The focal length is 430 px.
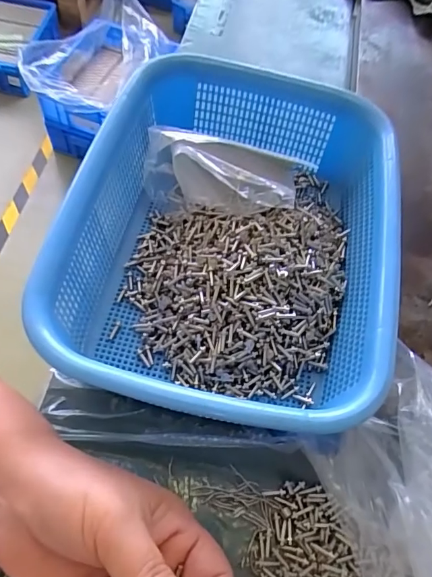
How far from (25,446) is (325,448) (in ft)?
0.556

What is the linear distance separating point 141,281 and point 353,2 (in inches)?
19.76

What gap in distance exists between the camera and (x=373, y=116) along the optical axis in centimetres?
35.4

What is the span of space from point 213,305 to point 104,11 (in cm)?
168.5

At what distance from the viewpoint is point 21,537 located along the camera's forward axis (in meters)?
0.189

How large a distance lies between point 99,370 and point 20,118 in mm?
1632

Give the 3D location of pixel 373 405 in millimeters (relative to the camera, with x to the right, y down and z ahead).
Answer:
(82, 62, 218)

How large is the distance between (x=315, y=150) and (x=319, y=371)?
0.207 metres

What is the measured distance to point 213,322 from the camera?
11.54 inches

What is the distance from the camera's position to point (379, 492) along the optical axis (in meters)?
0.246

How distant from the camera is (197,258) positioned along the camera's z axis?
1.025 feet

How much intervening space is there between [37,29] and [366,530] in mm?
1928

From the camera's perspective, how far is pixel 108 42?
1547 millimetres

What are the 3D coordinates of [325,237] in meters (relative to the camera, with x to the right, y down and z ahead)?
(0.086, -0.036, 0.348)

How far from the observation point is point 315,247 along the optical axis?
33.4cm

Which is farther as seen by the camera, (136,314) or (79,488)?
(136,314)

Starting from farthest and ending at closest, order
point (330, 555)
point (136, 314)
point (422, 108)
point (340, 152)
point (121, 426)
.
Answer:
point (422, 108) → point (340, 152) → point (136, 314) → point (121, 426) → point (330, 555)

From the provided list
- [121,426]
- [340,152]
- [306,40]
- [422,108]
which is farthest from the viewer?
[306,40]

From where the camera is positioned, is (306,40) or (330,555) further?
(306,40)

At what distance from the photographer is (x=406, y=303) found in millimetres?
328

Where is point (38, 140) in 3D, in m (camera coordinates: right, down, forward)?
(-0.591, -0.473, 1.540)

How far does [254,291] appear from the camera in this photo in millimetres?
298

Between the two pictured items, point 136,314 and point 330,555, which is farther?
point 136,314
